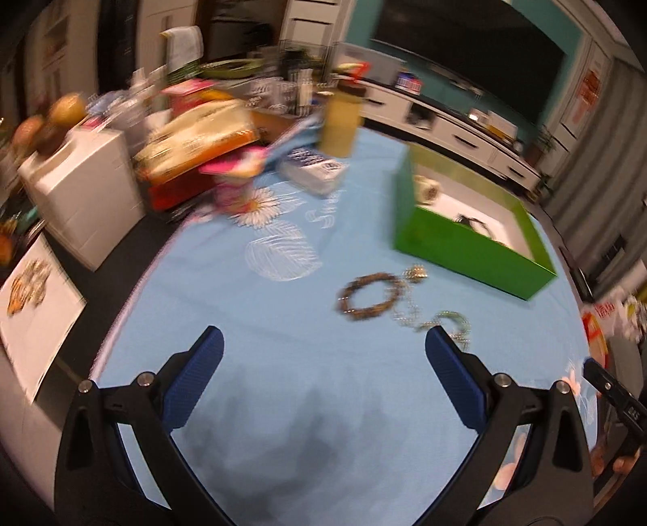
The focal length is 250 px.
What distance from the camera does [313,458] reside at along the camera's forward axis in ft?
0.482

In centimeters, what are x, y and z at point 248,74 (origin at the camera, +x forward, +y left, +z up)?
(37.6, 14.7, 35.8)

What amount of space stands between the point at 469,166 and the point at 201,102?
7.110 ft

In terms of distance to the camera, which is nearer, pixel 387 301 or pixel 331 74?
pixel 387 301

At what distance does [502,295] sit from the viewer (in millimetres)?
306

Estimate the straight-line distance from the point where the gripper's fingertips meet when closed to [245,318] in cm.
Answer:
10.8

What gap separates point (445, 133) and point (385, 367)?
1951 mm

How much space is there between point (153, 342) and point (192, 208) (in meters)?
0.171

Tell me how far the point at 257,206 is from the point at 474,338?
12.40 inches

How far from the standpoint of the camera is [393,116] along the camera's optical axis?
158.6 cm

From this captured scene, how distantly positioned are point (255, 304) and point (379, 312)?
122 millimetres

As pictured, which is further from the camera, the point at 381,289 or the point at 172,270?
the point at 381,289

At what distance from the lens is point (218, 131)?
0.734 ft

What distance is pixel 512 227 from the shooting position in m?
0.396

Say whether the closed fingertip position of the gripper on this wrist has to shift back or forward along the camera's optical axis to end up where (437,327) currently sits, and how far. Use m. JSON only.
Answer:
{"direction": "back", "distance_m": 0.028}

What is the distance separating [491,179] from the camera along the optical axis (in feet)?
5.929

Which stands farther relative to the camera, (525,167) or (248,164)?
(525,167)

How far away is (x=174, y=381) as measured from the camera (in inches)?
2.53

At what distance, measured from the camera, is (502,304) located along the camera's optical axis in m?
0.294

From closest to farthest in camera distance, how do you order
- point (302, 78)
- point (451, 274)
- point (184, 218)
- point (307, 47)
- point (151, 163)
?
point (151, 163), point (184, 218), point (451, 274), point (302, 78), point (307, 47)

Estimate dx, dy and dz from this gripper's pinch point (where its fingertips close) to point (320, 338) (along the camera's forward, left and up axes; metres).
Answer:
(0.085, 0.002, -0.039)

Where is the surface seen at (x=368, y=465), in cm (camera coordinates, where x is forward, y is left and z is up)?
(14.8, -3.7, -17.3)

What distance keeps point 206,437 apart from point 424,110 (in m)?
2.104

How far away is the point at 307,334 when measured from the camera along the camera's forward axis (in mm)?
216

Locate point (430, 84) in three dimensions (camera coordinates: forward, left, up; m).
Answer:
(1.561, -0.892, 1.433)

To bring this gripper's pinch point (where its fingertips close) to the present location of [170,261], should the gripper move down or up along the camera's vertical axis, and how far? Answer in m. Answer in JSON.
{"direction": "up", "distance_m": 0.029}

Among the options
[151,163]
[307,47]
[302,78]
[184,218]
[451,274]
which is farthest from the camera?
[307,47]
